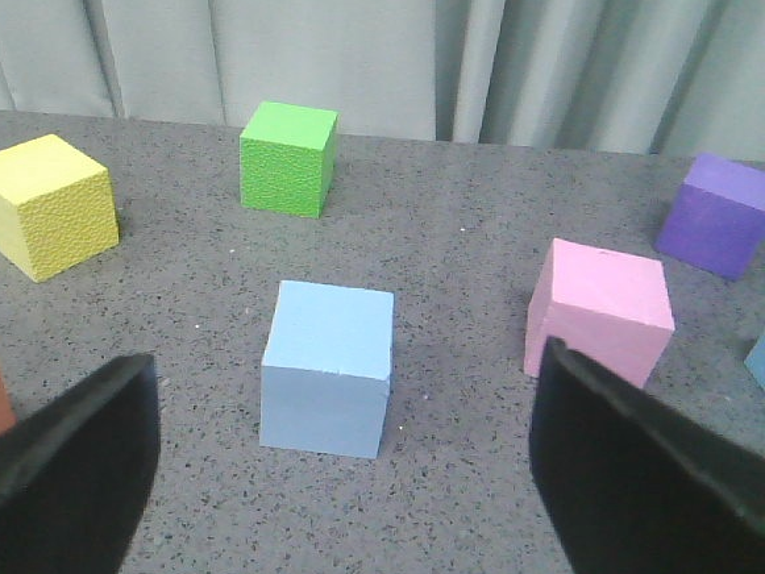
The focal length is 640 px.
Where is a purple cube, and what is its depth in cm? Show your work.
Position in the image: (714, 229)
Edge pixels: (699, 266), (741, 165)
Size in the image = √((741 - 699)² + (266 - 165)²) = 109 px
Physical size ≈ 8.0 cm
Distance = focal length × physical size / size in the image = 640 × 8.0 / 109 = 47.0 cm
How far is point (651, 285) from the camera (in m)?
0.361
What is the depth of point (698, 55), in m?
0.612
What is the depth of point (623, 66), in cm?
59.3
